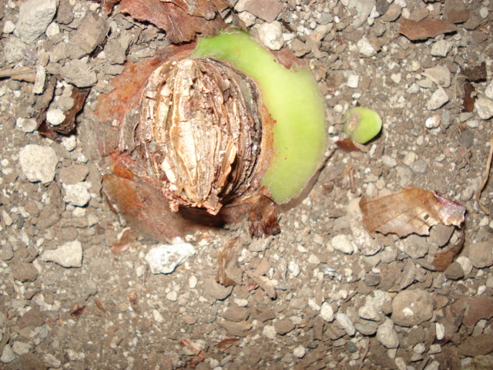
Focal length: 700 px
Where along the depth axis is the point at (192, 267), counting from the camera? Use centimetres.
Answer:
About 24.5 centimetres.
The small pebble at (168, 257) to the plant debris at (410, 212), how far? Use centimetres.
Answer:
8.6 centimetres or so.
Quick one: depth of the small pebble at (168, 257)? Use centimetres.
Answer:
It's roughly 24.2 centimetres from the lens.
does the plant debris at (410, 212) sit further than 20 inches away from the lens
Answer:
no
